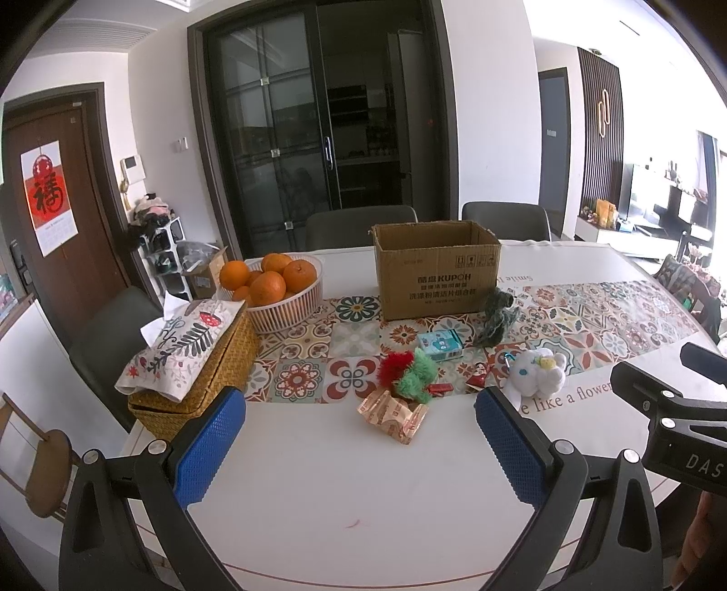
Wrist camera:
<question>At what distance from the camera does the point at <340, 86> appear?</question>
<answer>Approx. 133.7 cm</answer>
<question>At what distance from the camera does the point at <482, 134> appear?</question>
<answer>Approx. 130.8 cm</answer>
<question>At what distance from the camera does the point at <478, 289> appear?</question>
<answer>Approx. 51.3 cm</answer>
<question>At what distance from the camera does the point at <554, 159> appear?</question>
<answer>Approx. 267.4 cm</answer>
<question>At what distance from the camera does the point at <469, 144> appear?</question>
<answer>Approx. 135.3 cm</answer>
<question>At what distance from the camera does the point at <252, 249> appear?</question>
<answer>Approx. 190.0 cm</answer>
